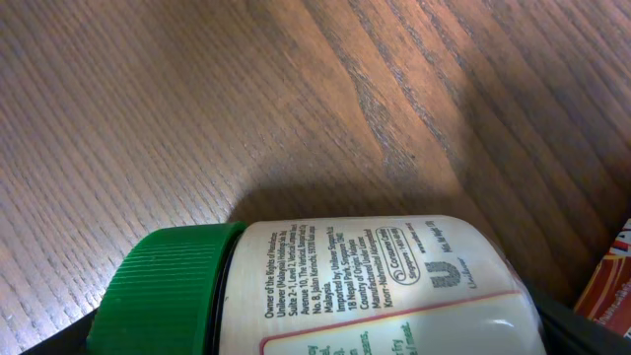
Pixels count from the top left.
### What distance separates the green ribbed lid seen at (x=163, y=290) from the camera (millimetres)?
65

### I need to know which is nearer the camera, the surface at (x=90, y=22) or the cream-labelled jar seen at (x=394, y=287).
cream-labelled jar seen at (x=394, y=287)

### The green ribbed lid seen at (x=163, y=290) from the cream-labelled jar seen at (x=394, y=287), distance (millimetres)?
47

